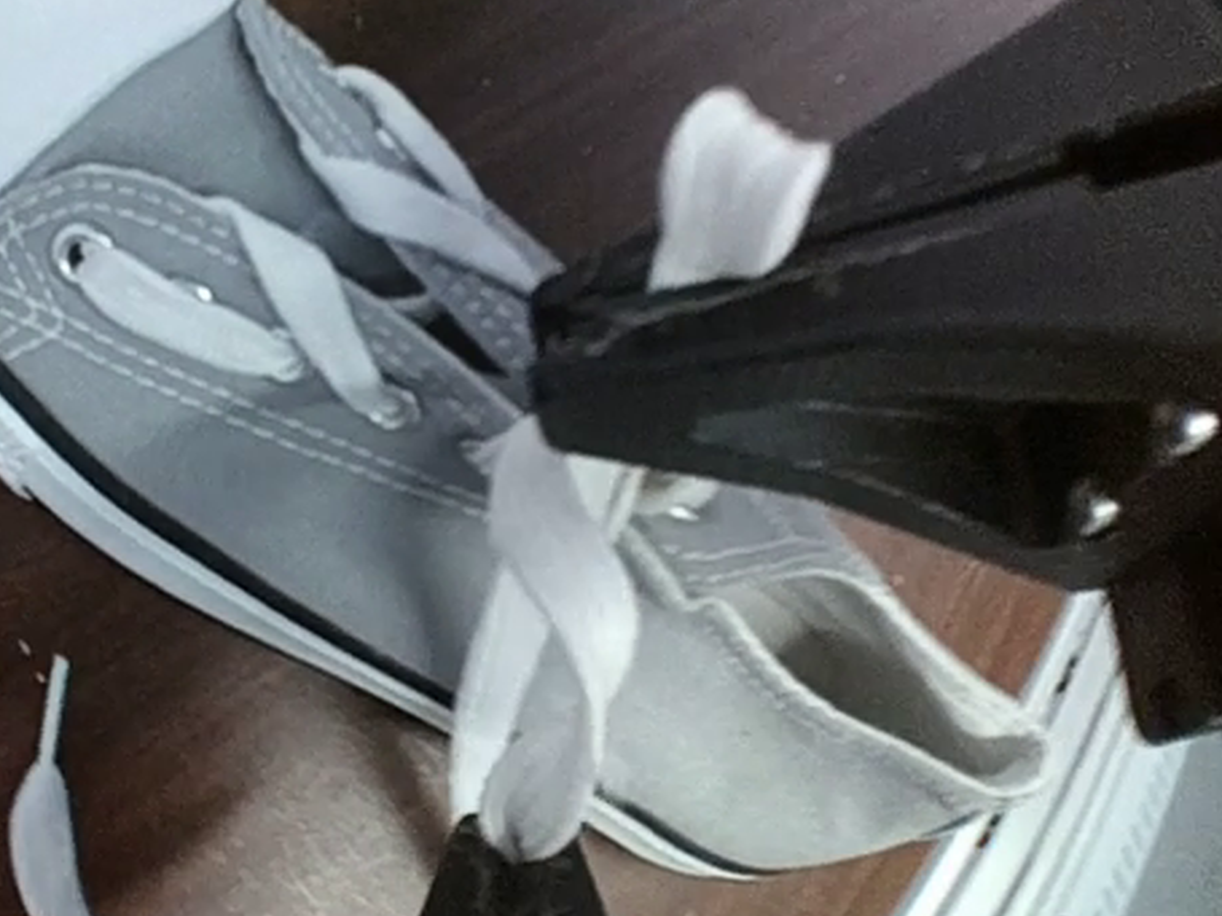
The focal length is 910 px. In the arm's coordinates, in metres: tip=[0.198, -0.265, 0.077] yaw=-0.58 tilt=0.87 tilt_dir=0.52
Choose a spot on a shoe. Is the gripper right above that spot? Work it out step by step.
Shoe: pixel (186, 267)
Going straight down, the gripper lands at: (328, 787)
Error right in the image ~ -0.039 m
Error up in the image ~ 0.072 m
Image right, in the arm's axes = (cos(yaw), sin(yaw)) = (cos(-0.58), sin(-0.58)) = (0.836, -0.548)
Image up, in the arm's axes = (-sin(yaw), cos(yaw)) = (0.548, 0.836)
Move = error right * image right + error up * image up = -0.039 * (0.836, -0.548) + 0.072 * (0.548, 0.836) = (0.007, 0.082) m
Goal = tip + move = (0.198, -0.265) + (0.007, 0.082) = (0.205, -0.183) m
Length of the move = sqrt(0.007**2 + 0.082**2) = 0.082 m
Lined up (within 0.02 m)? 0.082 >= 0.02, so no
